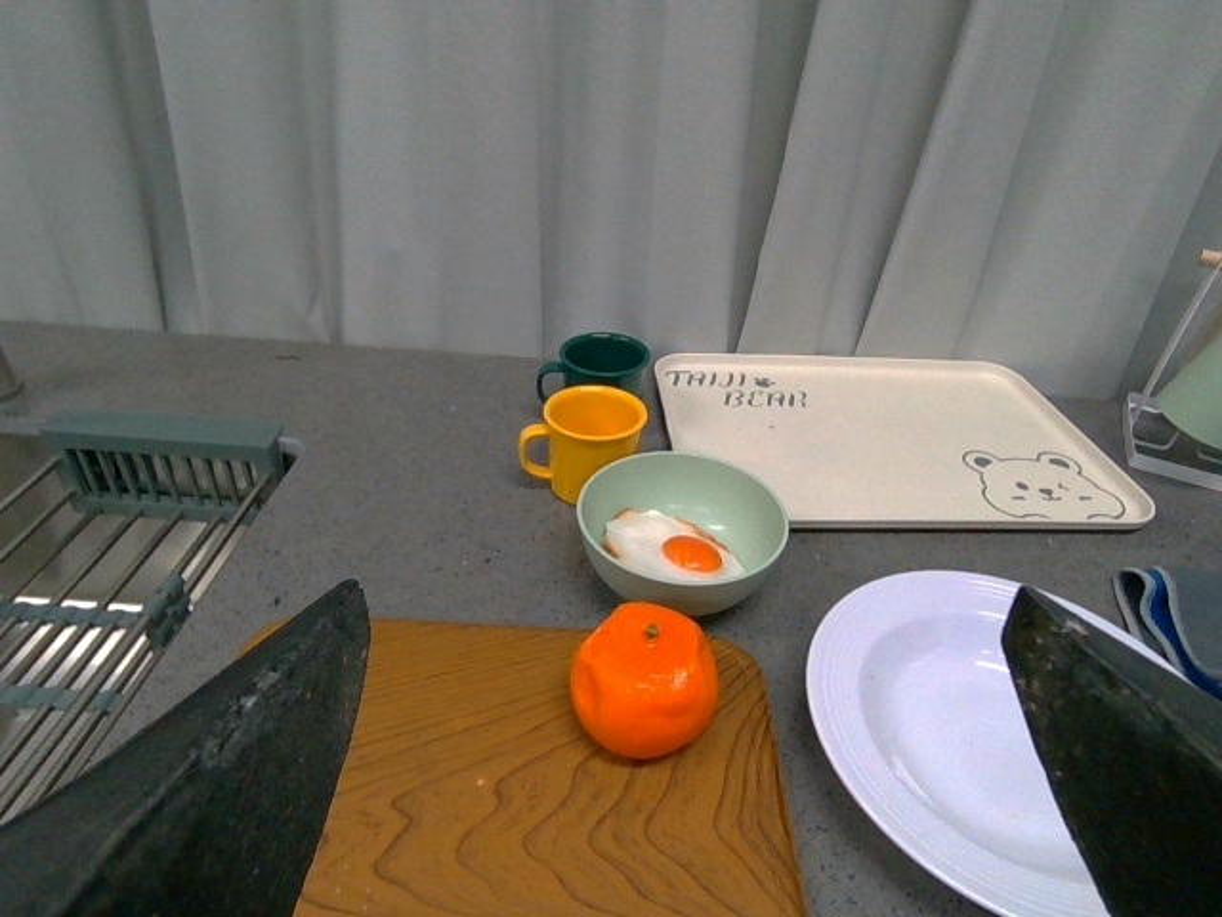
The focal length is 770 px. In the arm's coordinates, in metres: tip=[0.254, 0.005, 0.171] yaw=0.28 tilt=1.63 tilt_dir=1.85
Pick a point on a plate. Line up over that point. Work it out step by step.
Plate: at (938, 728)
Where the gripper would land: below the image
Error right in the image ~ 0.178 m
Error up in the image ~ 0.225 m
Image right, in the arm's axes = (cos(yaw), sin(yaw)) = (cos(0.28), sin(0.28)) = (0.961, 0.276)
Image up, in the arm's axes = (-sin(yaw), cos(yaw)) = (-0.276, 0.961)
Move = error right * image right + error up * image up = 0.178 * (0.961, 0.276) + 0.225 * (-0.276, 0.961) = (0.109, 0.265) m
Goal = tip + move = (0.254, 0.005) + (0.109, 0.265) = (0.363, 0.270) m
Distance to move = sqrt(0.109**2 + 0.265**2) = 0.287 m
Lined up before the move (within 0.02 m)? 0.287 >= 0.02, so no
